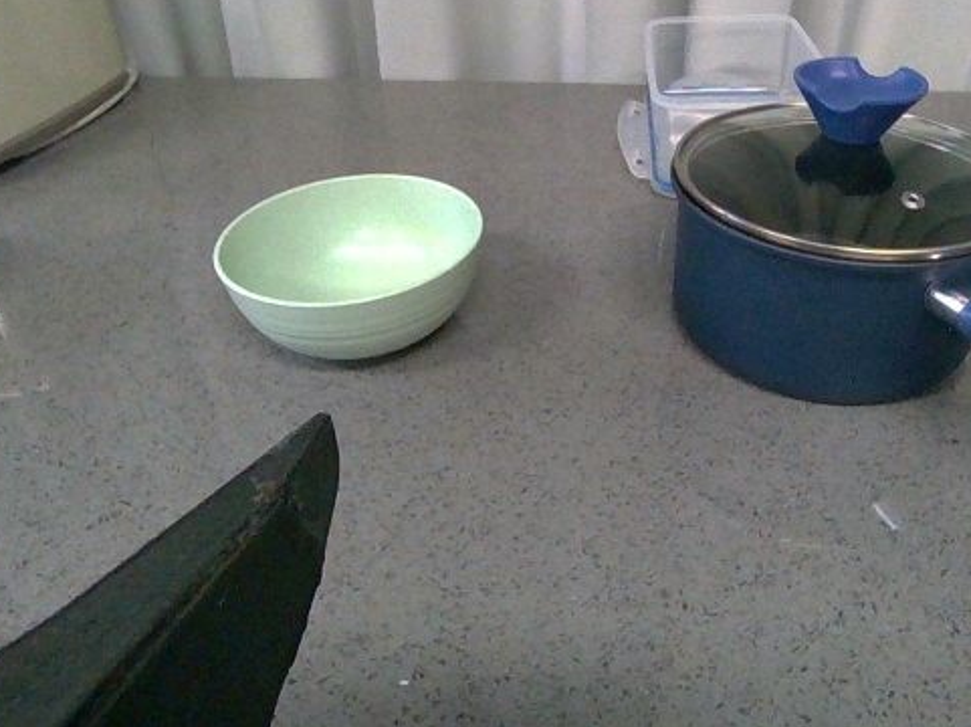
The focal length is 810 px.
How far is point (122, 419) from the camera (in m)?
0.37
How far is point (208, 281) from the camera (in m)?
0.47
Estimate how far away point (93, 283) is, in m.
0.48
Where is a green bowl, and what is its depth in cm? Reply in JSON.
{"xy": [346, 267], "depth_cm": 46.6}
